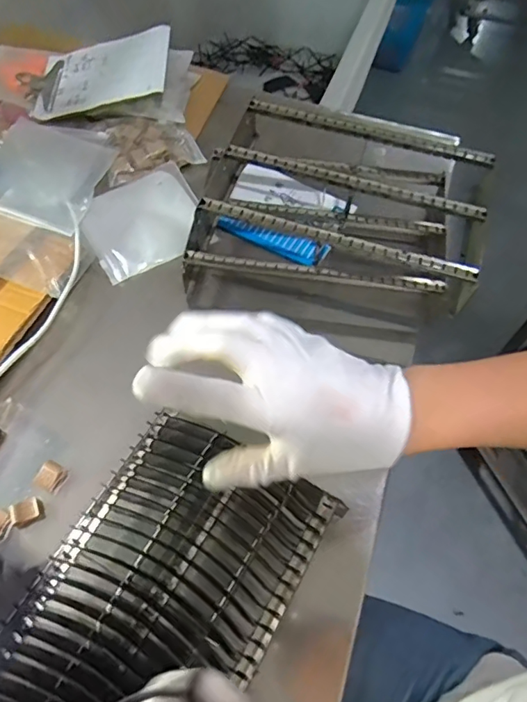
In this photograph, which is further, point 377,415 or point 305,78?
point 305,78

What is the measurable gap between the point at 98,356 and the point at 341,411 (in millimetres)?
395

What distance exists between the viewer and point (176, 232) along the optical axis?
27.22 inches

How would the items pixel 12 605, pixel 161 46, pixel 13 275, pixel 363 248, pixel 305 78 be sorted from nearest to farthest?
pixel 12 605 < pixel 363 248 < pixel 13 275 < pixel 161 46 < pixel 305 78

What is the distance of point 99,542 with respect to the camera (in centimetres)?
50.1

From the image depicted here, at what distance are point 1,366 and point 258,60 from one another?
1.962 metres

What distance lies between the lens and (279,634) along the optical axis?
2.645ft

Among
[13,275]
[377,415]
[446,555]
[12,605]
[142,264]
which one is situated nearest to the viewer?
[377,415]

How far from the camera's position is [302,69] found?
6.876ft

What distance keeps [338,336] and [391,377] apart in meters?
0.356

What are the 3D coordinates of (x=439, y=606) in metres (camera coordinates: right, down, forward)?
(0.419, 0.610, 1.216)

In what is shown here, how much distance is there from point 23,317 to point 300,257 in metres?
0.350

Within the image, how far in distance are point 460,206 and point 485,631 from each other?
1095mm

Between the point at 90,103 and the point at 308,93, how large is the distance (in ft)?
4.898

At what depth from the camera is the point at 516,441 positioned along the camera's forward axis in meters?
0.351

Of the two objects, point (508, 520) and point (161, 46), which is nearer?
point (161, 46)

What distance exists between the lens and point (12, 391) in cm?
57.7

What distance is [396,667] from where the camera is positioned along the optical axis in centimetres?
47.3

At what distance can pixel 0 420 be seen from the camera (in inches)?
22.09

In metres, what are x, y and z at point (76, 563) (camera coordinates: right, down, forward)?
(-0.178, 0.202, 0.485)

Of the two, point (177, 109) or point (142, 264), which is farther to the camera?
point (177, 109)

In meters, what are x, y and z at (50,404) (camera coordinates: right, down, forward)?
(-0.241, 0.061, 0.577)

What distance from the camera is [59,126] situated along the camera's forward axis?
0.731m
